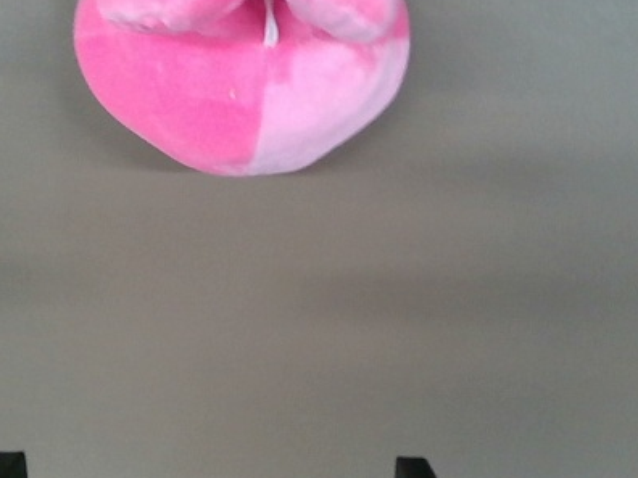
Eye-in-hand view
A string stretched from the surface at <152, 308> to the toy at <242, 50> would measure 26.1 cm.
The surface at <434, 411> appears at a camera distance of 52.9 cm.
The estimated depth of the toy at <242, 50> from the camera is 26.9 cm.
The scene depth at the surface at <484, 127> is 45.7 cm.
